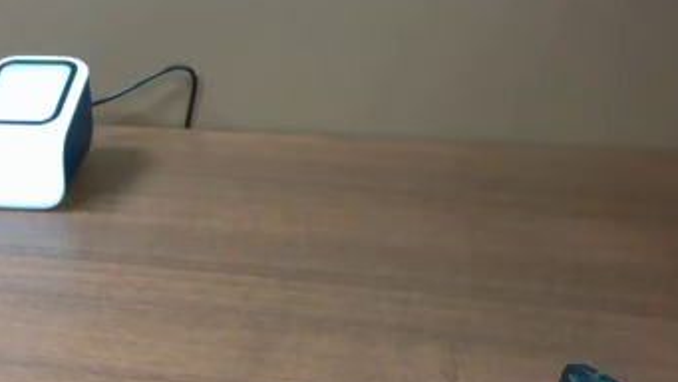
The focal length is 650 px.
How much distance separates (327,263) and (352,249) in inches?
1.01

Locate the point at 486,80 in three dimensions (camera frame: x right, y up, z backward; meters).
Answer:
(0.132, 0.102, -0.614)

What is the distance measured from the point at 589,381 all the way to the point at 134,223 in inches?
16.44

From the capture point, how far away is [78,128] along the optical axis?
487 millimetres

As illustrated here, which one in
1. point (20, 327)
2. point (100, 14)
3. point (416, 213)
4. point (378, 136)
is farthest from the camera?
point (378, 136)

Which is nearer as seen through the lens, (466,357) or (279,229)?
(466,357)

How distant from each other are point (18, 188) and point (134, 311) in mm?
161

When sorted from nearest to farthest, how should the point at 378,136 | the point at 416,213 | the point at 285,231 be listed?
the point at 285,231
the point at 416,213
the point at 378,136

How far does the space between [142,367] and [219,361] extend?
0.04m

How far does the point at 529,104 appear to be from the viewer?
62.7 centimetres

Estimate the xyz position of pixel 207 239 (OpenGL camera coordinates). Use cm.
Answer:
(-9.5, -3.5, -45.6)

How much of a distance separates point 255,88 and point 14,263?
0.29 metres

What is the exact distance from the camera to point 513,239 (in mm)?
487

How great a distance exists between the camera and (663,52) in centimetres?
60.4

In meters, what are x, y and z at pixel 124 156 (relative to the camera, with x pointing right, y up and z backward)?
(-0.194, 0.031, -0.562)

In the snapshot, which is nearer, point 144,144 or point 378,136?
point 144,144

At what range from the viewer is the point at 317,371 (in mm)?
355

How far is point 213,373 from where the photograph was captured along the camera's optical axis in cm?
34.5

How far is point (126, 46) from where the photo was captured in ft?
1.94

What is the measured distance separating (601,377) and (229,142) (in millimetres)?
531

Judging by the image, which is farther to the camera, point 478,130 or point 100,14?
point 478,130

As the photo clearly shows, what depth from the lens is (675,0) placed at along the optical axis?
22.89 inches

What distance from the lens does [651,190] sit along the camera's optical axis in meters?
0.57
